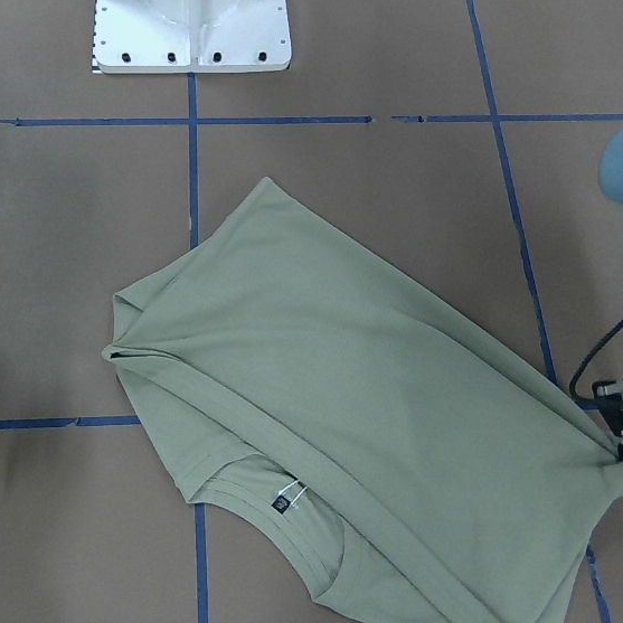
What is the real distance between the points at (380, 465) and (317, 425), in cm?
7.9
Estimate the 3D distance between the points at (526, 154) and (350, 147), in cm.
23.1
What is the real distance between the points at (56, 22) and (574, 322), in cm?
78.1
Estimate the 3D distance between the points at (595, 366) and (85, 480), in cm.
58.0
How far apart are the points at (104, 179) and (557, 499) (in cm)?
63.5
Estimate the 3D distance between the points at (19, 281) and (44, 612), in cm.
36.4
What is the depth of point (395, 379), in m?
0.851
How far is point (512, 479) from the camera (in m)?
0.801
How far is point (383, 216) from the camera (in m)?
0.959
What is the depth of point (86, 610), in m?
0.751
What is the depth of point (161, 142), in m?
0.980
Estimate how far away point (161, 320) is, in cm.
86.1
